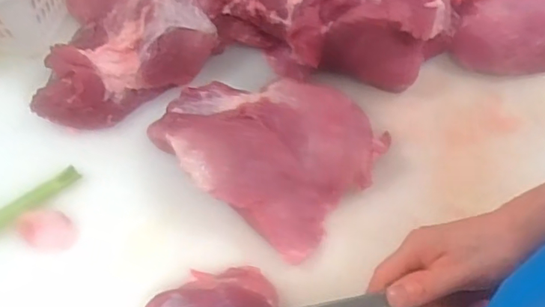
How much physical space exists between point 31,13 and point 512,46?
63.5 centimetres

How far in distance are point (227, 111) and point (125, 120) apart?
151 millimetres

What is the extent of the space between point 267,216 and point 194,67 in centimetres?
25.7

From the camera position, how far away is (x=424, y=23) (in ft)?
1.970

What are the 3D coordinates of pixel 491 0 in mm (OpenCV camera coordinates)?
(280, -196, 683)

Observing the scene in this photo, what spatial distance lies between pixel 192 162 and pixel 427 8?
0.313 m

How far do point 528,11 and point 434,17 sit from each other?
6.26 inches

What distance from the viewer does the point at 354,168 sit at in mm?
610

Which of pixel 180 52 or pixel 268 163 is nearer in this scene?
pixel 268 163

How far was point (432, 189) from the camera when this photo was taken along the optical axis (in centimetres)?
61.4

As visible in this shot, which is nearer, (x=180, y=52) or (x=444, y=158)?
(x=444, y=158)

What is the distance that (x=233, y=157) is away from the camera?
591mm

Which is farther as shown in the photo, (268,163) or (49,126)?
(49,126)

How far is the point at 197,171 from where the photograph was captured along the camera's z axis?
1.926 ft

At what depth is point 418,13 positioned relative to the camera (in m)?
0.600

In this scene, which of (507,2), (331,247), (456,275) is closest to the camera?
(456,275)

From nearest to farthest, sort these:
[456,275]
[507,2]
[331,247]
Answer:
[456,275] → [331,247] → [507,2]

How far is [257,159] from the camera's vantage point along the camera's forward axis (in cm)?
59.5

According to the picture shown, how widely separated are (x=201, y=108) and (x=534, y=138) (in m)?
0.410

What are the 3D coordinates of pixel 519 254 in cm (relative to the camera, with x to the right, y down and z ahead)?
(18.3, 7.5, 39.5)

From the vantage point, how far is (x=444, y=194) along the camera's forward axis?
0.612m

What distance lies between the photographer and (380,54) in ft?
2.120

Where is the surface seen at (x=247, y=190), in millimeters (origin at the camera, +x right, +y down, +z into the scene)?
(-27, 40, 581)
